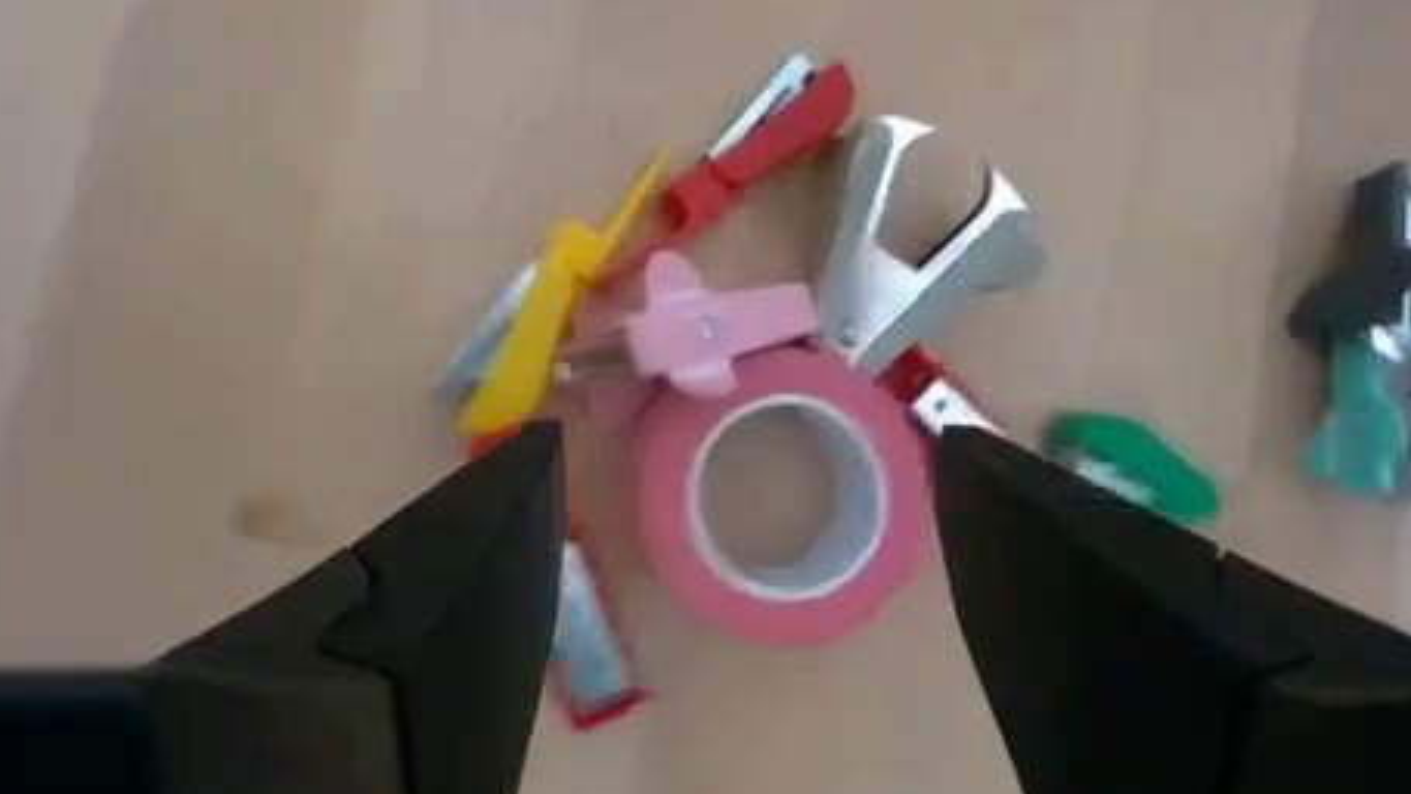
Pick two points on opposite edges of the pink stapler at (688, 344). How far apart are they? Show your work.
Actual size ≈ 2.4 cm
Edges: (682, 391), (697, 274)
Size in the image = sqrt((697 - 682)^2 + (391 - 274)^2) = 118 px
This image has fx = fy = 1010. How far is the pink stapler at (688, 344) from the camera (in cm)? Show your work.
Distance = focal length * actual size / size in the image = 1010 * 2.4 / 118 = 20.5 cm
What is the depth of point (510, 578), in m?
0.081
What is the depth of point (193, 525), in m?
0.203
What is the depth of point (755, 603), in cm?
20.1
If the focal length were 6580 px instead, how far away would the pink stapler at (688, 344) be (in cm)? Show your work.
Distance = focal length * actual size / size in the image = 6580 * 2.4 / 118 = 133.8 cm
